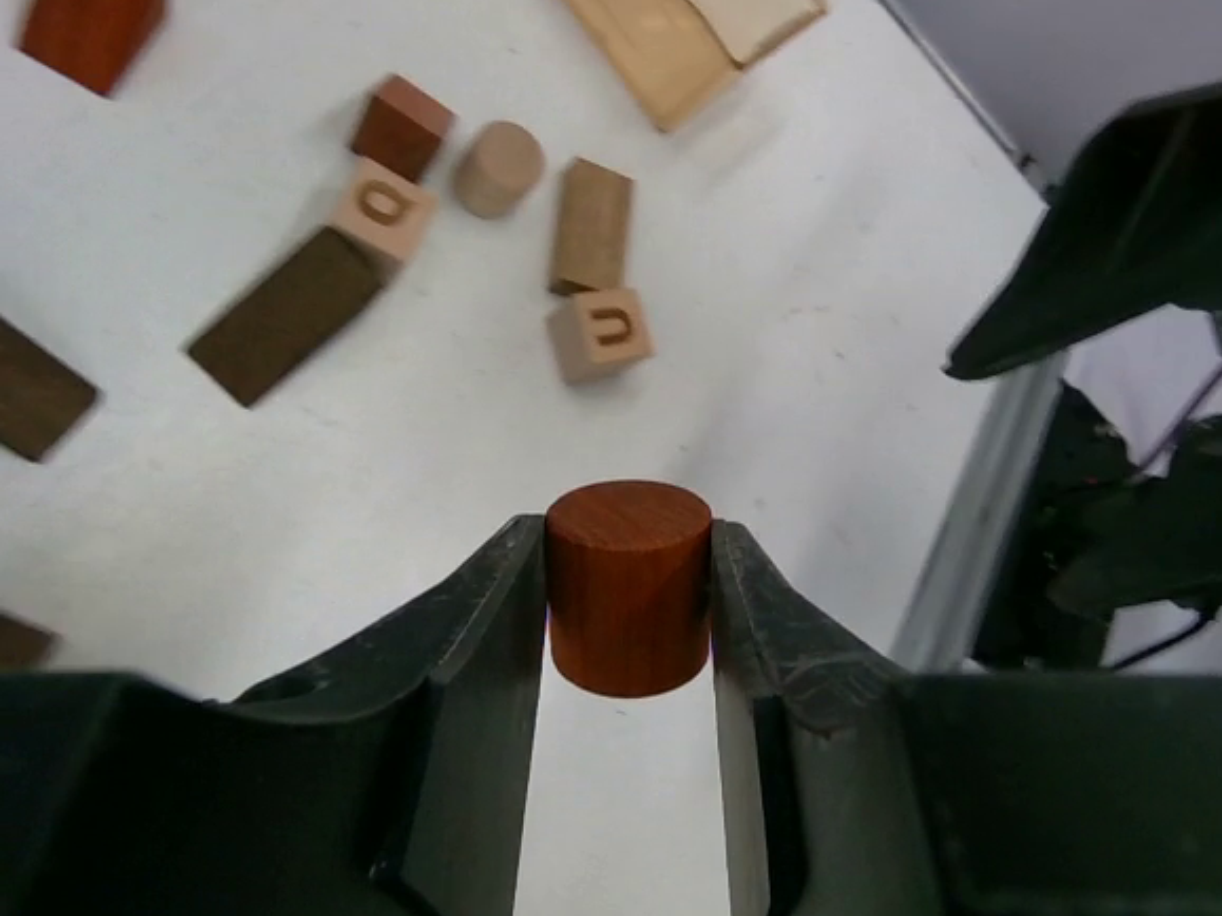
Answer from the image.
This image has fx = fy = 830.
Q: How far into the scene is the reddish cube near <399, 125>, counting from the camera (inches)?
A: 11.8
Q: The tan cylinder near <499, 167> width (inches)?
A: 1.2
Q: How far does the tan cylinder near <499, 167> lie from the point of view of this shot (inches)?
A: 12.7
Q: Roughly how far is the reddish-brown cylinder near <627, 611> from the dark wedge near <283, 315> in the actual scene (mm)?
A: 209
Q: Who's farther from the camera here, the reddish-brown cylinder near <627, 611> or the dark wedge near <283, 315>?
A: dark wedge
